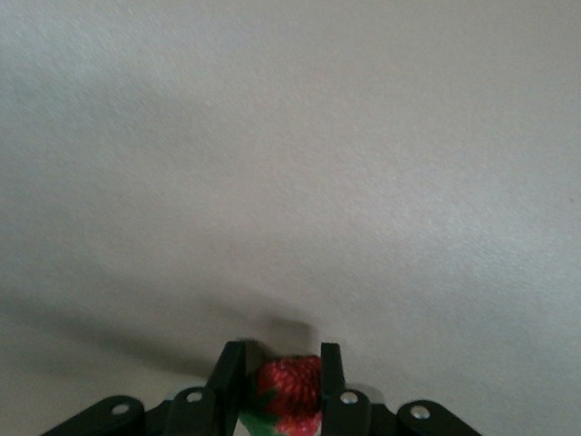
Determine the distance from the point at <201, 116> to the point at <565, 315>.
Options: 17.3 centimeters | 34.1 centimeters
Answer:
17.3 centimeters
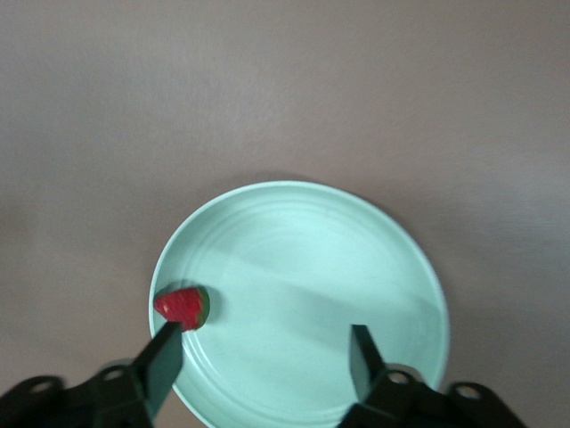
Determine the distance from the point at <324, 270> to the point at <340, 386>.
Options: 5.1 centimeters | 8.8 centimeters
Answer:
8.8 centimeters
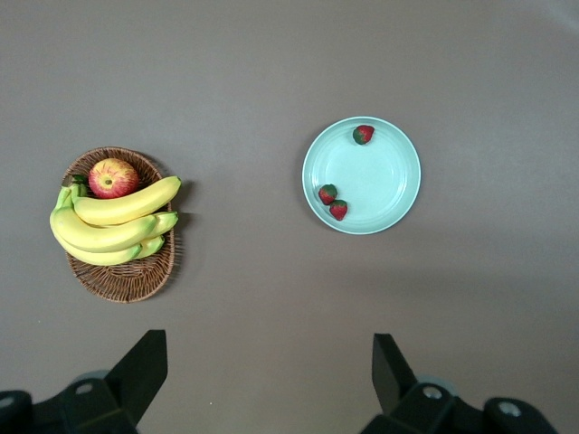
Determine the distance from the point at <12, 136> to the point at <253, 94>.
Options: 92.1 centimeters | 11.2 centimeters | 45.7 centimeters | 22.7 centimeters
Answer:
45.7 centimeters
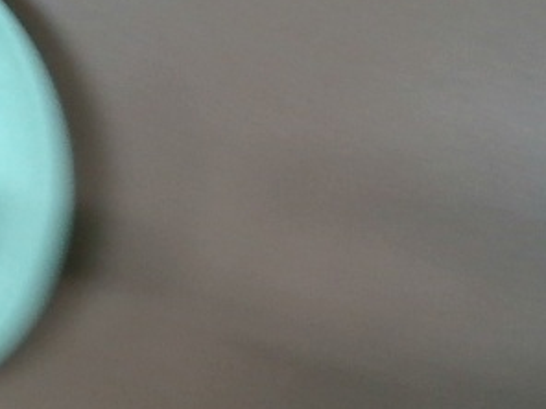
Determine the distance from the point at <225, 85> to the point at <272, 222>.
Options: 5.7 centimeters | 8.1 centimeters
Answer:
5.7 centimeters
